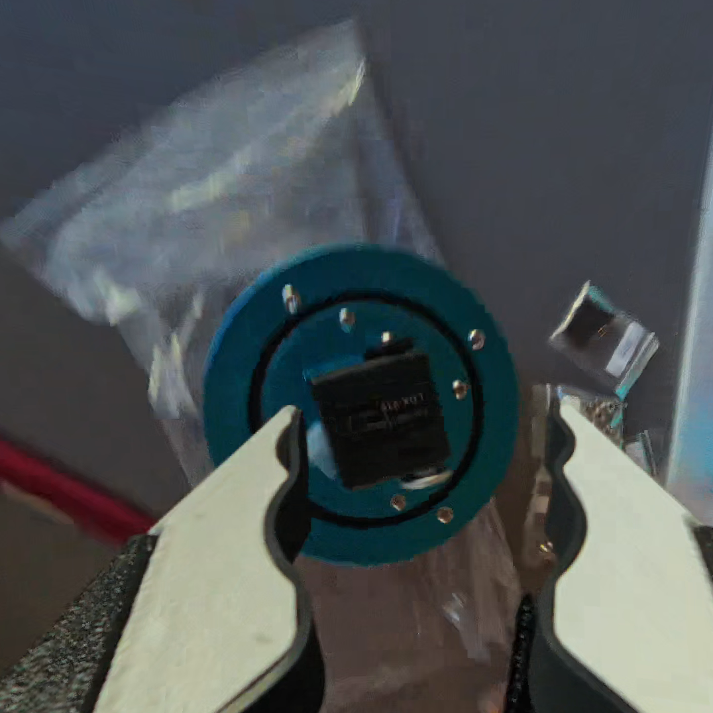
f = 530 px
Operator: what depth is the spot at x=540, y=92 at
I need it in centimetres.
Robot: 29.2 cm
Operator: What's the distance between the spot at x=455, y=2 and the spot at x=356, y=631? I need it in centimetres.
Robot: 31.8 cm
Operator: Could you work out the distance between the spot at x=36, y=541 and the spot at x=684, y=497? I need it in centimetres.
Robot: 35.3 cm
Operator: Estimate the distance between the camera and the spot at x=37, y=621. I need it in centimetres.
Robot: 25.7 cm
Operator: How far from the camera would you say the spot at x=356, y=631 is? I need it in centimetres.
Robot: 27.3 cm
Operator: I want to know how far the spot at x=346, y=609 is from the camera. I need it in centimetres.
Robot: 27.2 cm
